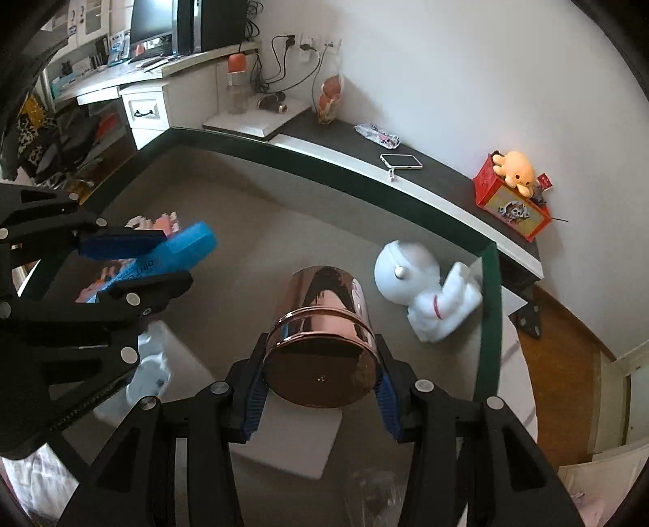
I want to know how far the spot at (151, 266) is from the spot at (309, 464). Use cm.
13.1 cm
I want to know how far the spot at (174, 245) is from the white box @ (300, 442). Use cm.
12.3 cm
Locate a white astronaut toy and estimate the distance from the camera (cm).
(422, 295), 13.6 cm
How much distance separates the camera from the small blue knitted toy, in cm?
I can't spot any small blue knitted toy.
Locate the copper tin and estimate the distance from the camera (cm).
(324, 340), 8.1 cm
